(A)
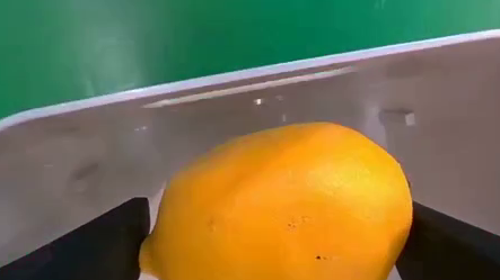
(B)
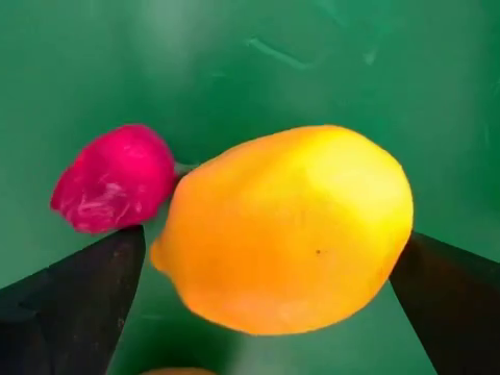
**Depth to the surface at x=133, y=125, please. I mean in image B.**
4.4 inches, roughly.

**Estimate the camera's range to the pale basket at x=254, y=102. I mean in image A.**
Approximately 6.0 inches.

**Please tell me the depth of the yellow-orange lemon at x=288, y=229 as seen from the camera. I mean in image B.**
Somewhere near 3.0 inches.

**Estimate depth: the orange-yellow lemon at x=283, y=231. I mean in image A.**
Somewhere near 3.2 inches.

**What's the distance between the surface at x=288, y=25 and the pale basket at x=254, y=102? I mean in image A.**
About 1.3 inches apart.

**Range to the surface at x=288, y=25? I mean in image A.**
Looks like 6.0 inches.

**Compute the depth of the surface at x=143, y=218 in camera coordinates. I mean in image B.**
Depth: 3.9 inches.

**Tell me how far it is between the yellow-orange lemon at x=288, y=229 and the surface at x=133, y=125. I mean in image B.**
About 2.6 inches, straight-line.

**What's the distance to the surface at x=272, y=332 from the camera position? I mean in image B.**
It's 3.3 inches away.

